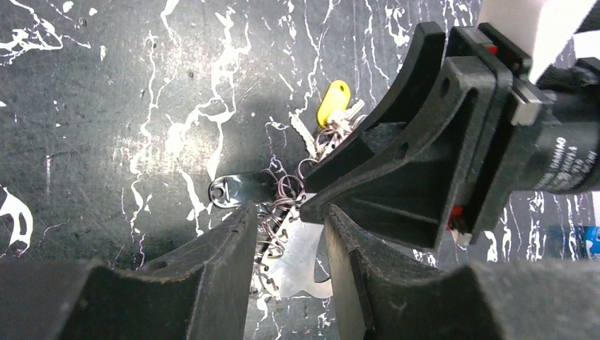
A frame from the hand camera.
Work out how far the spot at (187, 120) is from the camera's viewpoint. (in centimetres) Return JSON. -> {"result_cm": 19.8}
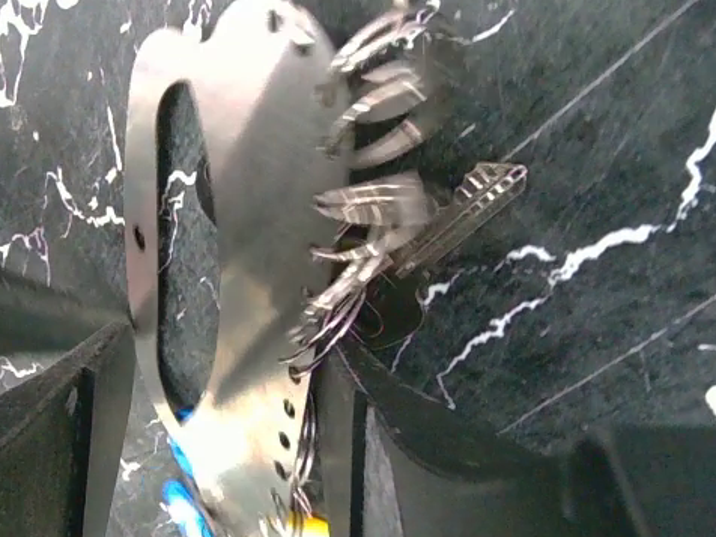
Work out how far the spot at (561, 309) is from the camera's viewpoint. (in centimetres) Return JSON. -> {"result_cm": 12.1}
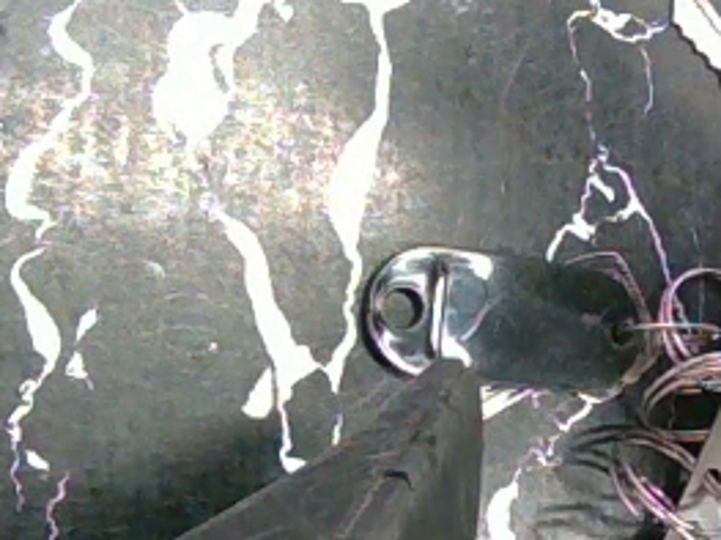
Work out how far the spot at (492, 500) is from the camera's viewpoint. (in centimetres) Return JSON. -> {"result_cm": 19.8}
